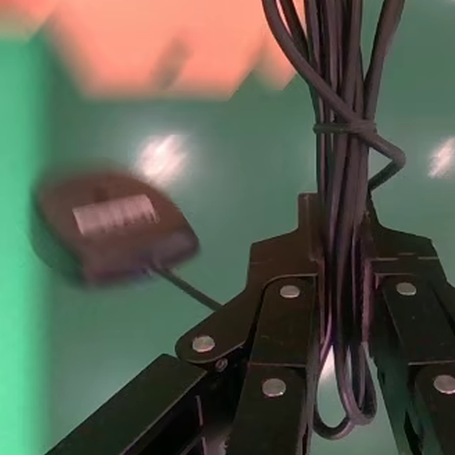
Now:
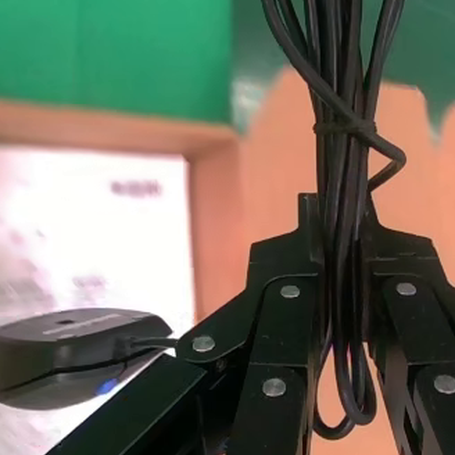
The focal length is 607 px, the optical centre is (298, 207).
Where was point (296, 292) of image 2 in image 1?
on the gripper
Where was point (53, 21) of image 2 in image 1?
out of view
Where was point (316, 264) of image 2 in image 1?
on the gripper
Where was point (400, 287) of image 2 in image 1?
on the gripper
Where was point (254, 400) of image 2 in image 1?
on the gripper
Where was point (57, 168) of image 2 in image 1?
out of view
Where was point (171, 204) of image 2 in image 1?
out of view
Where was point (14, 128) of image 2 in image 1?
out of view
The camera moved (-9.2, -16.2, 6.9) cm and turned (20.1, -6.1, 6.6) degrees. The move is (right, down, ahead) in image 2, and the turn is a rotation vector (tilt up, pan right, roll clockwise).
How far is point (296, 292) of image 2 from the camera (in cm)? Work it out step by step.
Match in image 1: it moves with the camera, so can't triangulate
Depth by eye ≈ 11.5 cm
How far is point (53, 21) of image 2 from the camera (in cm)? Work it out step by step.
Match in image 1: out of view, so can't triangulate
Depth by eye ≈ 36.5 cm
